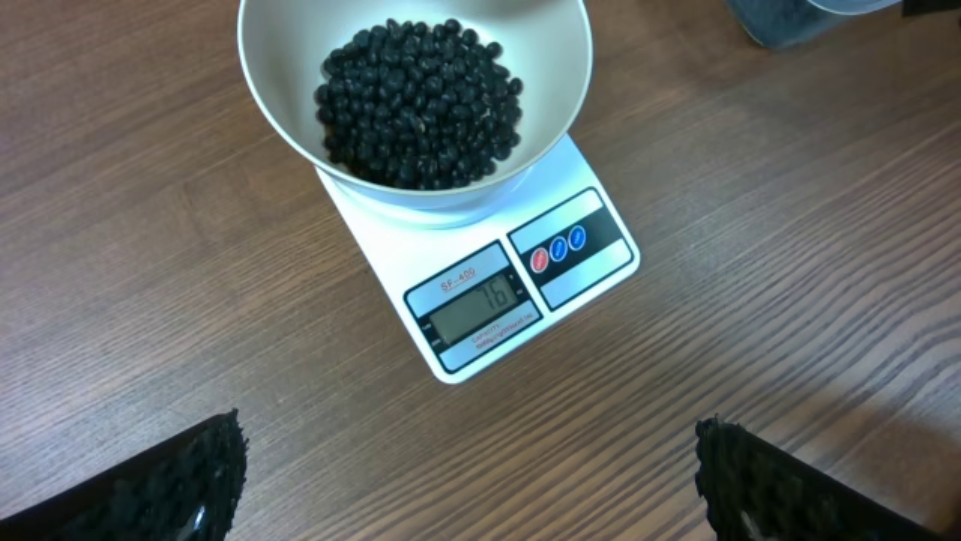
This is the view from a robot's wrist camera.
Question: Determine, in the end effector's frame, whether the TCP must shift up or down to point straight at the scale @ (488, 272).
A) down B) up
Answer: A) down

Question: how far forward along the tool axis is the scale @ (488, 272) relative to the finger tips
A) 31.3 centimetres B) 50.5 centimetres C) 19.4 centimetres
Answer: C) 19.4 centimetres

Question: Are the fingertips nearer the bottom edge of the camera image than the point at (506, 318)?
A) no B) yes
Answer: B) yes

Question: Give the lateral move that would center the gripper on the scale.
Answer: Right 0.4 centimetres.

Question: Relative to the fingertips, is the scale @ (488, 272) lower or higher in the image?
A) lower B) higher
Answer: B) higher

